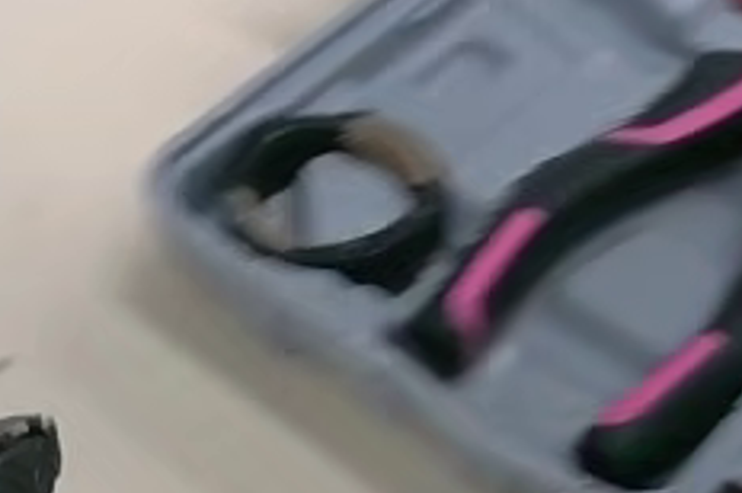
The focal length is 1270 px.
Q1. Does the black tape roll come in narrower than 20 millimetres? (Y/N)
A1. N.

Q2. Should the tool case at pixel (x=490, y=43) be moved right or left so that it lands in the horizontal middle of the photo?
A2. left

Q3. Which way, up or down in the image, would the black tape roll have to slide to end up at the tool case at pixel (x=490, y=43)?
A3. up

